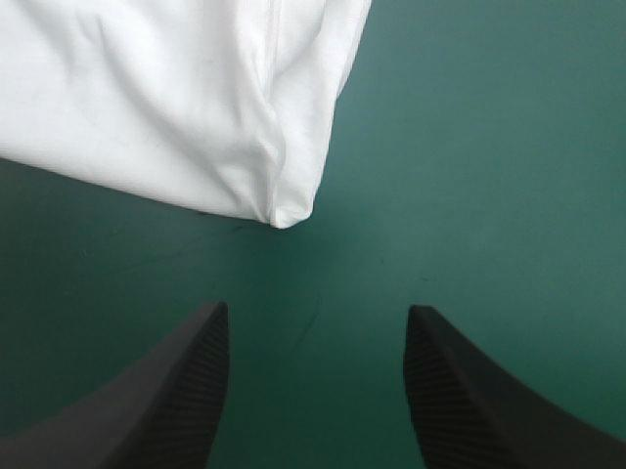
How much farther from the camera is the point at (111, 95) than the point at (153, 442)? 16.5 cm
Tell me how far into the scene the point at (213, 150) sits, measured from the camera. 21.6 cm
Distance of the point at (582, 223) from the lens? 25.8 cm
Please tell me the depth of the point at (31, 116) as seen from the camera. 23.2 cm
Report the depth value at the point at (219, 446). 25.5 cm
